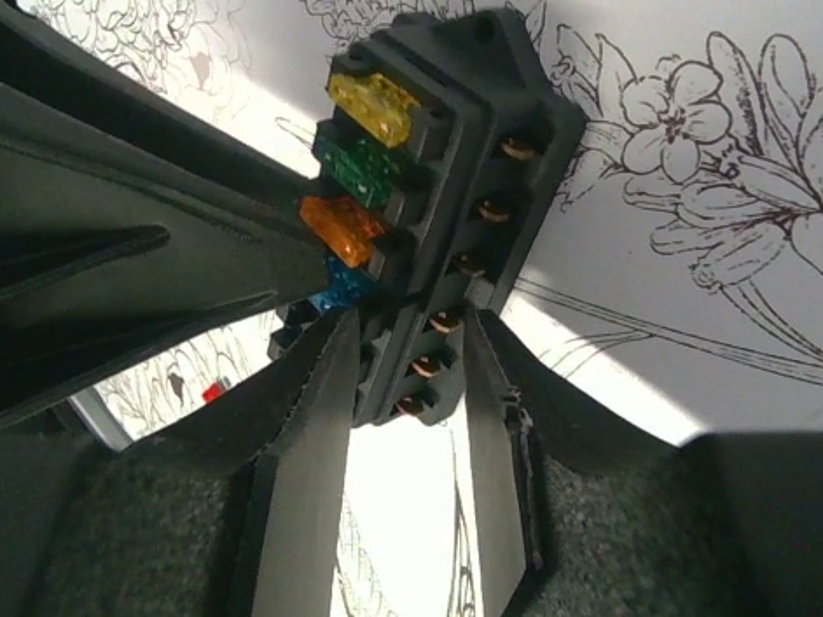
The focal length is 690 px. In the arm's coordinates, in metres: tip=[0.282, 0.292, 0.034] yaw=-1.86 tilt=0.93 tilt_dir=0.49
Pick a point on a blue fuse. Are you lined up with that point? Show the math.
Blue fuse: at (350, 284)
Going straight down, the gripper lands at: (394, 322)
Offset right in the picture ≈ -0.010 m
Offset up in the picture ≈ 0.008 m
Picture right, in the arm's axes = (cos(yaw), sin(yaw)) = (cos(-1.86), sin(-1.86)) = (-0.285, -0.958)
Picture up, in the arm's axes = (-sin(yaw), cos(yaw)) = (0.958, -0.285)
Move = offset right × picture right + offset up × picture up = -0.010 × (-0.285, -0.958) + 0.008 × (0.958, -0.285) = (0.011, 0.007) m
Goal = tip + move = (0.282, 0.292) + (0.011, 0.007) = (0.293, 0.299) m
Length of the move = √(0.011² + 0.007²) = 0.013 m
Lined up (within 0.02 m)? 0.013 < 0.02, so yes
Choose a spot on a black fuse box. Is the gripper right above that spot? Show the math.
Black fuse box: at (490, 147)
Going straight down, the gripper lands at: (394, 322)
Offset right in the picture ≈ 0.020 m
Offset up in the picture ≈ 0.039 m
Picture right, in the arm's axes = (cos(yaw), sin(yaw)) = (cos(-1.86), sin(-1.86)) = (-0.285, -0.958)
Picture up, in the arm's axes = (-sin(yaw), cos(yaw)) = (0.958, -0.285)
Move = offset right × picture right + offset up × picture up = 0.020 × (-0.285, -0.958) + 0.039 × (0.958, -0.285) = (0.032, -0.030) m
Goal = tip + move = (0.282, 0.292) + (0.032, -0.030) = (0.314, 0.262) m
Length of the move = √(0.032² + (-0.030)²) = 0.044 m
Lined up (within 0.02 m)? 0.044 ≥ 0.02, so no
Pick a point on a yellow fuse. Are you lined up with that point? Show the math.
Yellow fuse: at (373, 100)
Going straight down, the gripper lands at: (394, 322)
Offset right in the picture ≈ -0.001 m
Offset up in the picture ≈ 0.048 m
Picture right, in the arm's axes = (cos(yaw), sin(yaw)) = (cos(-1.86), sin(-1.86)) = (-0.285, -0.958)
Picture up, in the arm's axes = (-sin(yaw), cos(yaw)) = (0.958, -0.285)
Move = offset right × picture right + offset up × picture up = -0.001 × (-0.285, -0.958) + 0.048 × (0.958, -0.285) = (0.046, -0.013) m
Goal = tip + move = (0.282, 0.292) + (0.046, -0.013) = (0.328, 0.279) m
Length of the move = √(0.046² + (-0.013)²) = 0.048 m
Lined up (within 0.02 m)? 0.048 ≥ 0.02, so no
